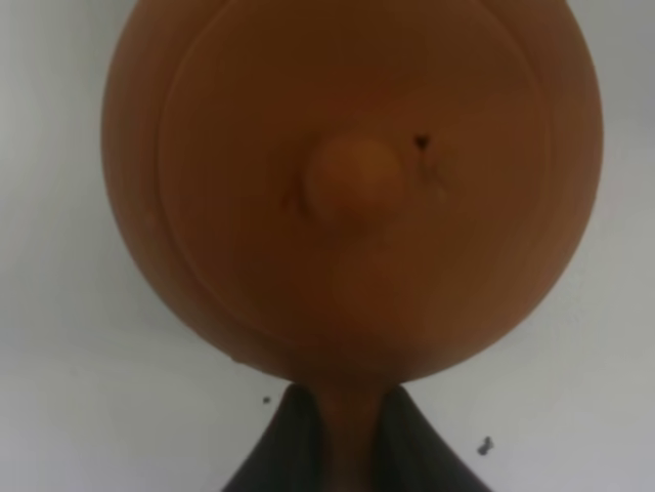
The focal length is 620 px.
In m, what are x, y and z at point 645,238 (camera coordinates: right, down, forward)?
(0.083, -0.001, 0.163)

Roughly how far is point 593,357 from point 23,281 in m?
0.17

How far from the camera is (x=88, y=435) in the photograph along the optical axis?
0.20 m

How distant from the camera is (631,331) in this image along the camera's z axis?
169mm

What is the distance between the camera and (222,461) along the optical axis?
19.6 centimetres

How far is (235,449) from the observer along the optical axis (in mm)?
195

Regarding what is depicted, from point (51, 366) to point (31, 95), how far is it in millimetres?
82

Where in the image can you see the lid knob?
(353, 190)

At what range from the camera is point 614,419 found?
176mm

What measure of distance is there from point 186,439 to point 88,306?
0.05 metres

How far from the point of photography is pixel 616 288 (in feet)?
0.55

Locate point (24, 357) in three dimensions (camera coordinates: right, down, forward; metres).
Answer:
(-0.094, 0.036, 0.195)

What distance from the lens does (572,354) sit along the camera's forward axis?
174mm

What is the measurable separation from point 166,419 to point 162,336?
2.8cm

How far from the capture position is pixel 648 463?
177 millimetres
